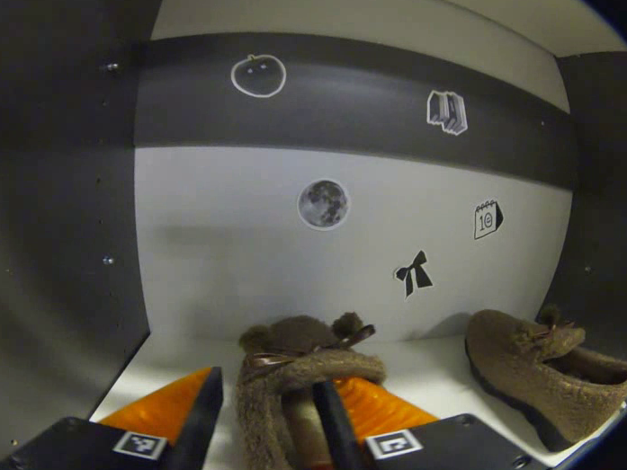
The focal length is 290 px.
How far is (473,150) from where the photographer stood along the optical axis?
23.4 centimetres

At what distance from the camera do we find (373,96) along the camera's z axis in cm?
21.2

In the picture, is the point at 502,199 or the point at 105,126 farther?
the point at 502,199

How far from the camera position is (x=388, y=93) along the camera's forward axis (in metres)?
0.21

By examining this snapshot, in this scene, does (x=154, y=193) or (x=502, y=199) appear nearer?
(x=154, y=193)

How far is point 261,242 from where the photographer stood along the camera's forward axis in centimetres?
23.8

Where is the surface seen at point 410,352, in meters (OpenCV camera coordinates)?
(0.109, 0.142, 0.275)

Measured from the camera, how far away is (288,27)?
0.606ft

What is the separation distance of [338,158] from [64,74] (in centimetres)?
20.8

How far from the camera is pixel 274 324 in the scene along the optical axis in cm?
25.7

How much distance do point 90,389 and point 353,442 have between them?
188 millimetres

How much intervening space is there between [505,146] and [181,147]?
308 mm

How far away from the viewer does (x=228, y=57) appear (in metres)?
0.19

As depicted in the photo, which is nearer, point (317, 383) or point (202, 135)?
point (317, 383)

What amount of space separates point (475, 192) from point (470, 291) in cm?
12.0

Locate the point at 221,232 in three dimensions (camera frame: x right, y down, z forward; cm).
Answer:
(-7.6, -0.3, 23.1)

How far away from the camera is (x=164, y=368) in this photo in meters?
0.21

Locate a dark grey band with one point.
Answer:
(340, 101)
